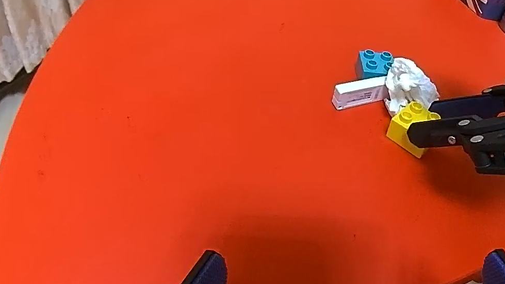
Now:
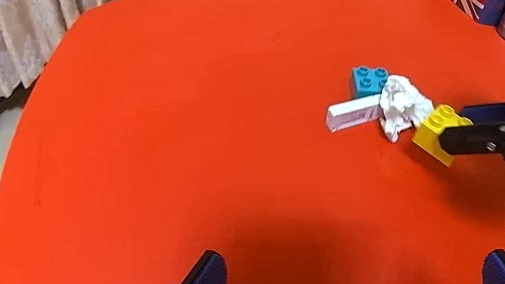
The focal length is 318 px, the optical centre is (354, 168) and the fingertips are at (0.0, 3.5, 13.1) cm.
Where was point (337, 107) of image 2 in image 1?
[343, 86]
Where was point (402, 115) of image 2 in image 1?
[406, 95]
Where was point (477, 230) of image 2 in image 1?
[469, 218]
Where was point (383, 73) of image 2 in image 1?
[389, 57]
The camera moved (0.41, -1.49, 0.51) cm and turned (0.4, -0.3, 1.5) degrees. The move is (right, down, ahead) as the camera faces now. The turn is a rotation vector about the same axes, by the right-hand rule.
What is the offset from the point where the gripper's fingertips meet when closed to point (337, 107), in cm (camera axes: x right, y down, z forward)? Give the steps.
Same point in image 1: (343, 86)
Lens distortion: too large to triangulate
Depth ≈ 23.2 cm
Right of the camera = (x − centre x) × depth ÷ focal length = (337 − 354) × 23.2 ÷ 318 = -1.2 cm
Down from the camera = (y − centre y) × depth ÷ focal length = (107 − 168) × 23.2 ÷ 318 = -4.5 cm
Offset = (right, down, depth) − fingertips = (-1.2, -4.5, 23.2) − (0.0, 3.5, 13.1) = (-1.2, -8.0, 10.1) cm
Would the fingertips close on that exact spot? no
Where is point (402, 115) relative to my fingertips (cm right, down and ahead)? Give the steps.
Same point in image 1: (406, 95)
Lens distortion: small
With the camera's turn undone = (406, 95) rotated by (-0.4, 0.3, -1.5) degrees = (406, 96)
Parallax in y = 96 − 115 = -19 px
Pixels from centre = 96 − 168 = -72 px
Depth = (focal length × move down − pixels from centre × move ahead) ÷ parallax = (318 × (-1.49) − (-72) × 0.51) ÷ (-19) = (-473.82 − (-36.72)) ÷ (-19) = -437.1 ÷ (-19) = 23.0 cm
Right of the camera = (x − centre x) × depth ÷ focal length = (402 − 354) × 23.0 ÷ 318 = 3.5 cm
Down from the camera = (y − centre y) × depth ÷ focal length = (115 − 168) × 23.0 ÷ 318 = -3.8 cm
Offset = (right, down, depth) − fingertips = (3.5, -3.8, 23.0) − (0.0, 3.5, 13.1) = (3.5, -7.3, 9.9) cm
Would the fingertips close on that exact spot? no
